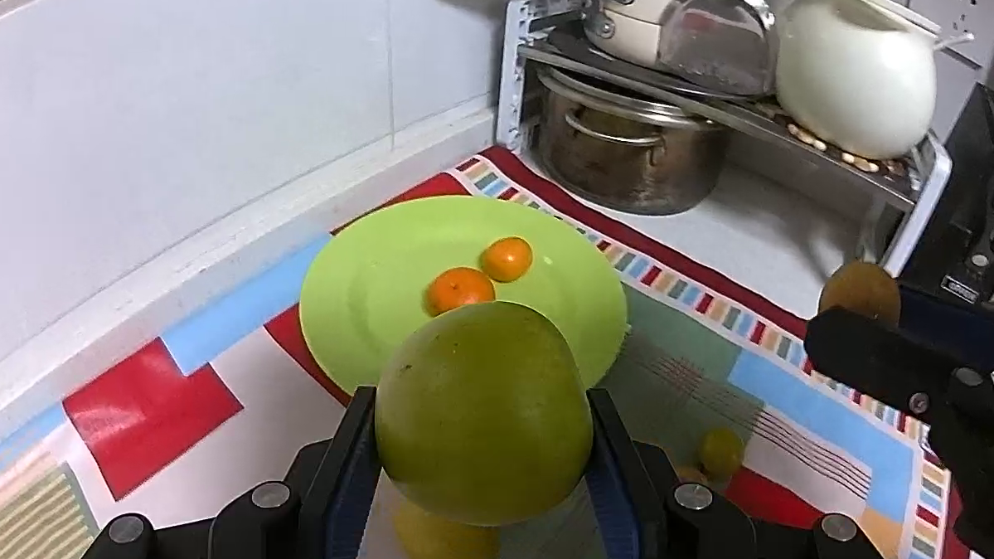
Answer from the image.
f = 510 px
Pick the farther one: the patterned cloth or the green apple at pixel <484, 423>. the patterned cloth
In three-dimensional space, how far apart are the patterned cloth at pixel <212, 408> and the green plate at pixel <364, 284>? ~137 mm
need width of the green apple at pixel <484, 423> ~43 mm
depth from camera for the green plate ~355 mm
